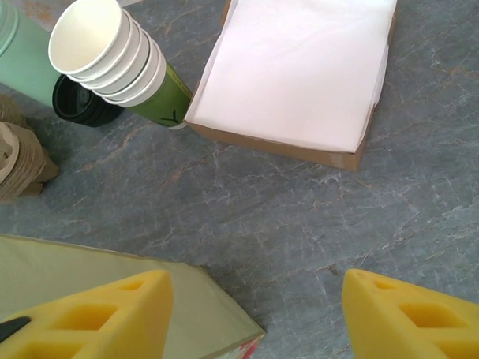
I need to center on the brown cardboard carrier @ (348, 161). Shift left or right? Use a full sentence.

The side of the gripper that the brown cardboard carrier @ (348, 161) is on is the right.

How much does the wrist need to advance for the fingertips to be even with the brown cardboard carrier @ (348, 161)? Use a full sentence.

Moving straight along its axis, the tool tip reaches the level of the brown cardboard carrier @ (348, 161) after 22.1 cm.

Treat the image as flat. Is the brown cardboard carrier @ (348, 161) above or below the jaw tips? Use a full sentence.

The brown cardboard carrier @ (348, 161) appears above the jaw tips in the image.

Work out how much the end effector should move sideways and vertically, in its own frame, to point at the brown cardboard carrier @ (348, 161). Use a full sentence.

To line the gripper up with the brown cardboard carrier @ (348, 161) in its own frame, it should move 9.5 cm to the right and 6.2 cm down.

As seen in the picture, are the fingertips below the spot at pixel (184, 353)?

No.

